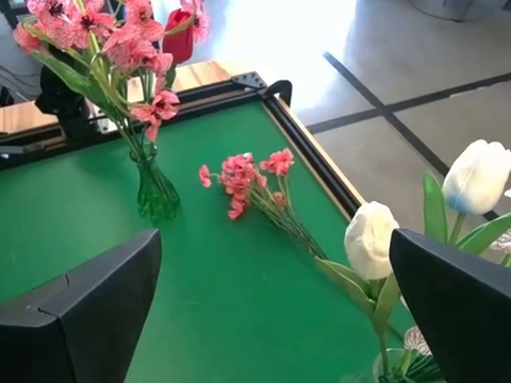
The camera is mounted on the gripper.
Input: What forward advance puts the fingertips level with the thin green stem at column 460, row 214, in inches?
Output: Approximately 4.3 in
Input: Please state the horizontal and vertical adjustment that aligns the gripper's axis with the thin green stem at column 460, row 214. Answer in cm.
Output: Right by 12.6 cm, down by 3.9 cm
